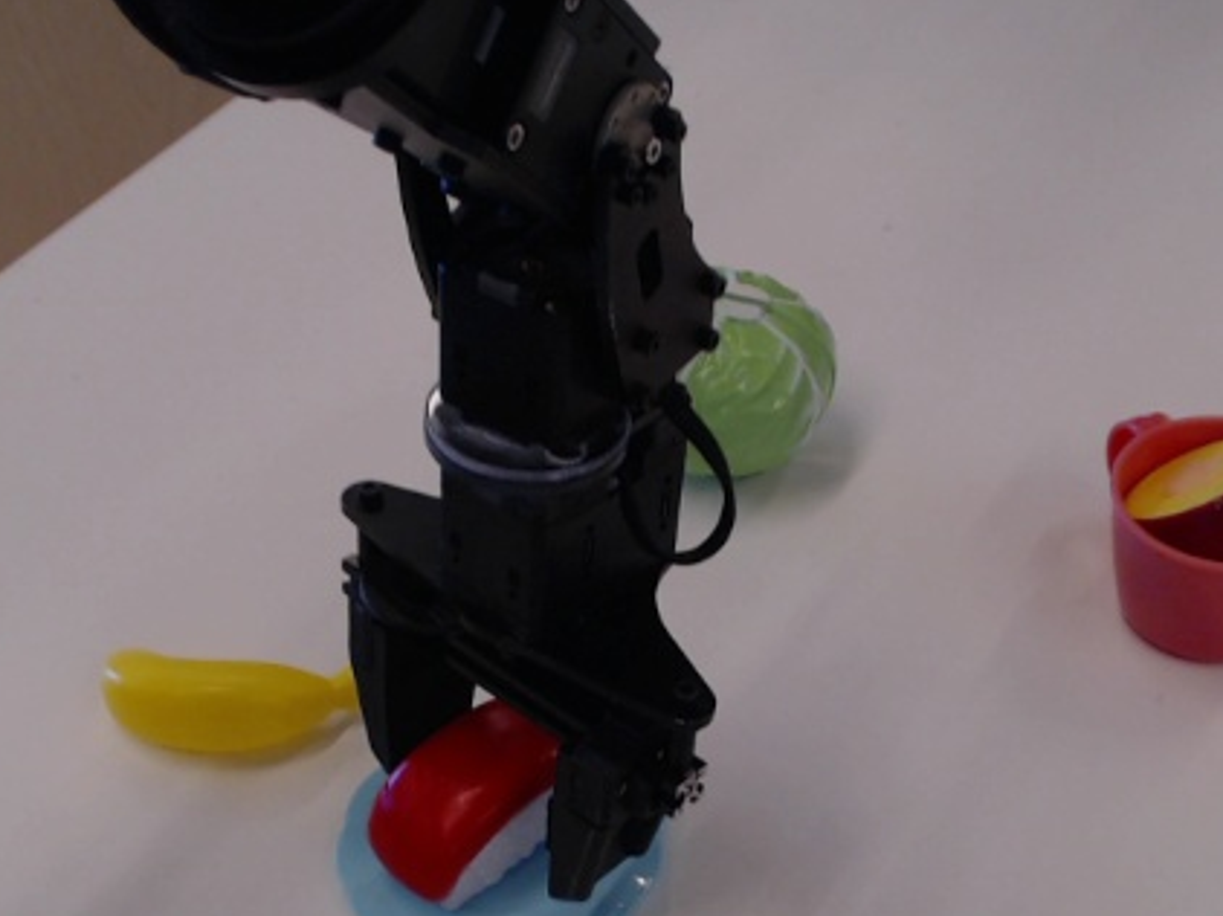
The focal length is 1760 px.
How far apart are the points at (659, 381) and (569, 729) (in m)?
0.081
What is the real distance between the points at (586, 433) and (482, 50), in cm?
8.5
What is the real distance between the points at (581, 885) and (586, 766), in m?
0.039
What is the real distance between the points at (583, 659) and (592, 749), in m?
0.019
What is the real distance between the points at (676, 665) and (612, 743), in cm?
2.1
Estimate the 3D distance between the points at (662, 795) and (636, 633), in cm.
3.4
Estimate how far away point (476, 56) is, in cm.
26.5
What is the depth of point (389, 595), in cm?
38.9
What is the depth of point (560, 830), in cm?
37.8
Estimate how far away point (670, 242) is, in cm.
31.2
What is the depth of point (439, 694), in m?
0.417
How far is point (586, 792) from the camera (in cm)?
36.4
